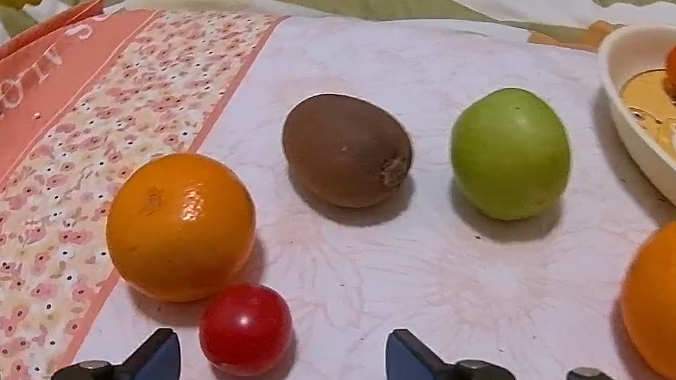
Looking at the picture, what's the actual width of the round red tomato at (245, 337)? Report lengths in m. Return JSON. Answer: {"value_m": 0.032}
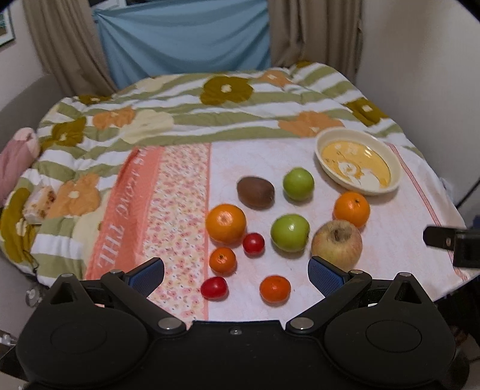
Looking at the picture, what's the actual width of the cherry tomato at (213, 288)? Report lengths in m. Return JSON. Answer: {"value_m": 0.035}
